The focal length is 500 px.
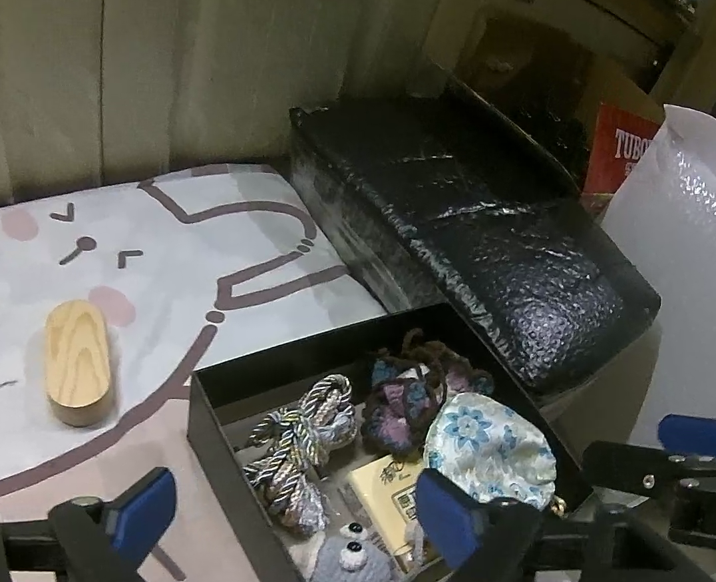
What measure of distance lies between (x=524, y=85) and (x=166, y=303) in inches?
22.85

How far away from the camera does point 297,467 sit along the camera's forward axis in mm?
265

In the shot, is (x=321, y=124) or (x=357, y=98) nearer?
(x=321, y=124)

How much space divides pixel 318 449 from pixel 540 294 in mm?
222

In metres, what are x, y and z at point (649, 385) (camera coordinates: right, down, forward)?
(0.346, 0.097, 0.505)

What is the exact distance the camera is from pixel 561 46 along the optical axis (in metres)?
0.637

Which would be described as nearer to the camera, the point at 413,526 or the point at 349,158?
the point at 413,526

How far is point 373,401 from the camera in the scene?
33.1 centimetres

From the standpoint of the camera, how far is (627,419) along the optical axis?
53.0 centimetres

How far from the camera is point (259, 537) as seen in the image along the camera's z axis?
219 mm

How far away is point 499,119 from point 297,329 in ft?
0.996

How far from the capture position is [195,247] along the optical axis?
41.5 cm

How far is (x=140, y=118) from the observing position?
0.418m

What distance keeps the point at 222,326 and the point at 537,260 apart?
26.7 cm

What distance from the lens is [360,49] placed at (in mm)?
496

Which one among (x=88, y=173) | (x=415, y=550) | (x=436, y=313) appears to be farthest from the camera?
(x=88, y=173)

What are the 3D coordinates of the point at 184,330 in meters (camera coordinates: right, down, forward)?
(-0.128, 0.028, 0.351)

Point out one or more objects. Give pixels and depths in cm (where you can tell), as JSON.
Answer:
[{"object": "wooden block", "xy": [77, 362], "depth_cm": 28.0}, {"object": "black box", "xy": [223, 427]}]
